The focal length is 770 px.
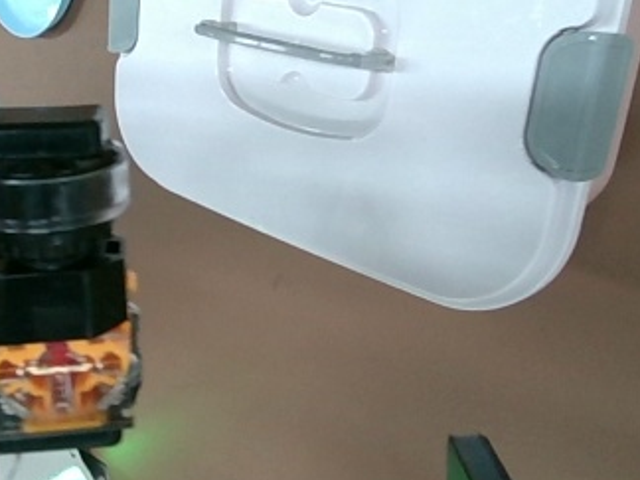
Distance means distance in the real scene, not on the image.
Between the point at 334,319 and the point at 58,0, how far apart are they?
17.63 inches

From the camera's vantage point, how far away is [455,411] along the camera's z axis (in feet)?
1.98

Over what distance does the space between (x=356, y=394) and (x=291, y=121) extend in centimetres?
30.1

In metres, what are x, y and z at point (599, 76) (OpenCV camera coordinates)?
(0.117, -0.069, 0.323)

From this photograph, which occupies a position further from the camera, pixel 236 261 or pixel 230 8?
pixel 236 261

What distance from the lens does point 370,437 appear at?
0.66 metres

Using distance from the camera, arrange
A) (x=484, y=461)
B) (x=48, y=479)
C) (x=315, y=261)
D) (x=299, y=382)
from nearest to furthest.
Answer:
(x=484, y=461), (x=315, y=261), (x=299, y=382), (x=48, y=479)

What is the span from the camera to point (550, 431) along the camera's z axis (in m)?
0.56

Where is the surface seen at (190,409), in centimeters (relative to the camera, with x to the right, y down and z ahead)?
(-13.7, 17.7, 81.3)

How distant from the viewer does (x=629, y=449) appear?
0.52m

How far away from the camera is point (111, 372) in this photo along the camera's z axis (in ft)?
0.57

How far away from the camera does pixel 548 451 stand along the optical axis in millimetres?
561

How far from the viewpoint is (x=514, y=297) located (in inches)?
15.07

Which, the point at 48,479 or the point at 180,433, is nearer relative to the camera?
the point at 180,433

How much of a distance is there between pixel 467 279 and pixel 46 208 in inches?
10.16

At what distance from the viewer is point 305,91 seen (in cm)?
42.7

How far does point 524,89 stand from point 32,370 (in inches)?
9.96

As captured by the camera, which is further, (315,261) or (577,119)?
(315,261)

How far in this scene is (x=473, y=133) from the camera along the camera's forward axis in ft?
1.20

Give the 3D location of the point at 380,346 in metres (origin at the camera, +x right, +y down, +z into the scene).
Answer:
(0.048, 0.085, 0.633)

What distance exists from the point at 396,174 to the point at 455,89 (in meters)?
0.06

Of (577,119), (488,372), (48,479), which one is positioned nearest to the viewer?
(577,119)
